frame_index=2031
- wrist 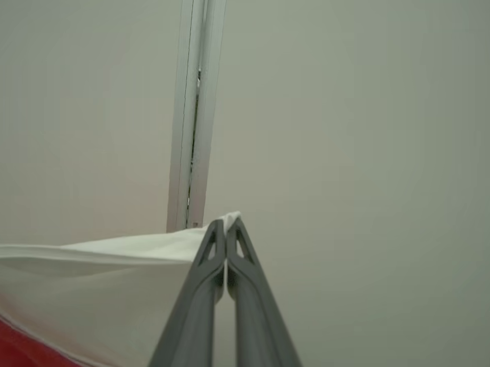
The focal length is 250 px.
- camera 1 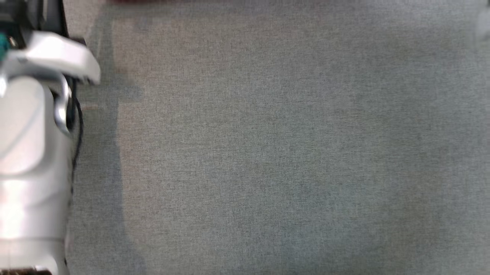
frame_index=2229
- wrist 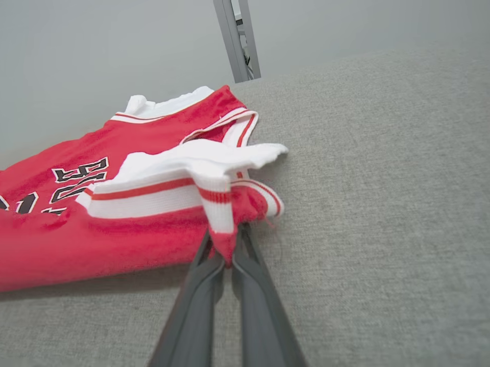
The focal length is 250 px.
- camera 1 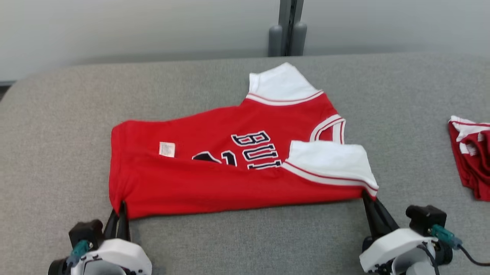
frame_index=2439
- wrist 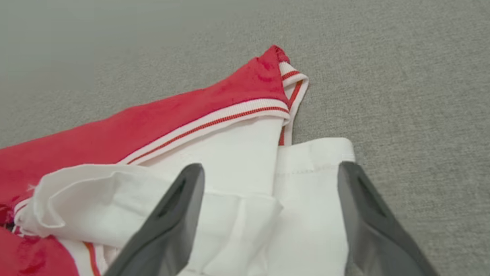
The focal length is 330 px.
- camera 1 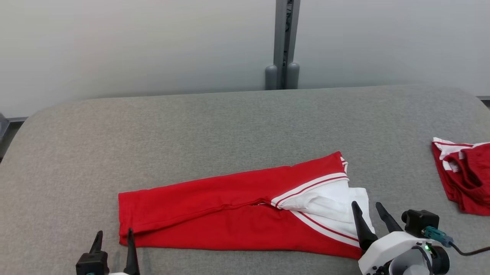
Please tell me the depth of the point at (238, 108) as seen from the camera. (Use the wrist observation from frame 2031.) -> About 46.6cm.
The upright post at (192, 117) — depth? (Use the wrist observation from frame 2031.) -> About 46.9cm.
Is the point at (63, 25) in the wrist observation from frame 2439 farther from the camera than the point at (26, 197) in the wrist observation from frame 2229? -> Yes.
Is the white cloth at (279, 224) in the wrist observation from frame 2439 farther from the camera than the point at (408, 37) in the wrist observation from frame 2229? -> No.
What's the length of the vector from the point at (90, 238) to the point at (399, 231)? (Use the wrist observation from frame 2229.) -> About 16.3cm.
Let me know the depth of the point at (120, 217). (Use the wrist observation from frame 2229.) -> About 13.1cm.
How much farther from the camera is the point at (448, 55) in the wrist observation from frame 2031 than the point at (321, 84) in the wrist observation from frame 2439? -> 23.6cm.
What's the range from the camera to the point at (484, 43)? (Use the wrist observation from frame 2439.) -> About 19.1cm.
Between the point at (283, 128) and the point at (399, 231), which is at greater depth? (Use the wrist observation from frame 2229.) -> The point at (283, 128).
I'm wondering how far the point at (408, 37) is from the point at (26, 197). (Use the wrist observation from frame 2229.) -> About 73.7cm.
